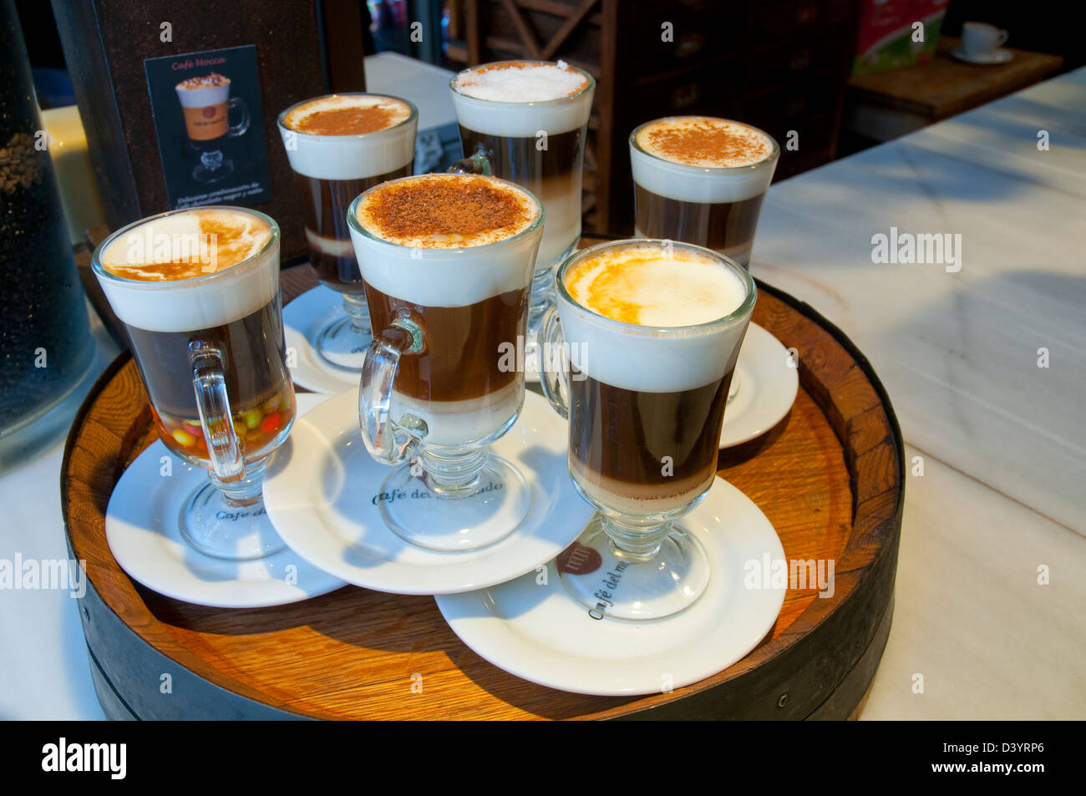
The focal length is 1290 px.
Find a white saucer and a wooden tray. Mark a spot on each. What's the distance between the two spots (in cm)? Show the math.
White saucer: at (631, 647), depth ≈ 49.6 cm
Wooden tray: at (406, 637), depth ≈ 51.2 cm
Offset in the image plane ≈ 8.8 cm
Depth offset = 51.2 − 49.6 = 1.6 cm
Distance = √(offset in the image plane² + depth offset²) = √(8.8² + 1.6²) = 8.9 cm
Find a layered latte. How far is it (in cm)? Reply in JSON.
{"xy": [451, 293], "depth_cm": 50.8}
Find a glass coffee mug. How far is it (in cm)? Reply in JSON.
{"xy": [644, 409], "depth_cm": 48.9}
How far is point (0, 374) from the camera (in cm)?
64.5
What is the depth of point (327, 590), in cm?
51.7
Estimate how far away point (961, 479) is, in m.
0.633
